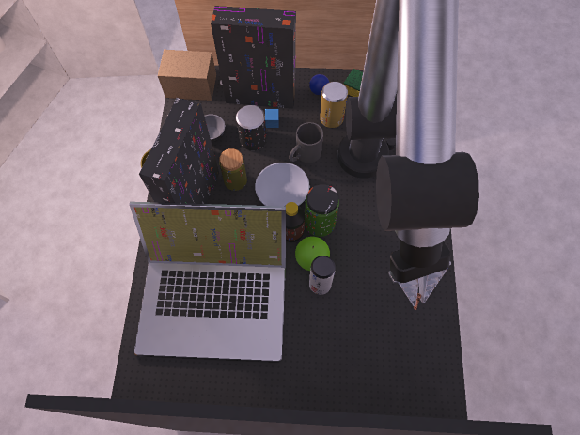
does the laptop near (211, 281) sit further than 2 ft away from the lens
a. Yes
b. No
-> a
does the can near (321, 274) sit further than 8 ft away from the lens
a. Yes
b. No
-> b
does the bowl near (282, 184) sit further than 7 ft away from the lens
a. No
b. Yes
-> a
does the surface at (13, 311) sit further than 10 ft away from the lens
a. Yes
b. No
-> b
does the surface at (100, 204) sit further than 3.3 ft away from the lens
a. Yes
b. No
-> a
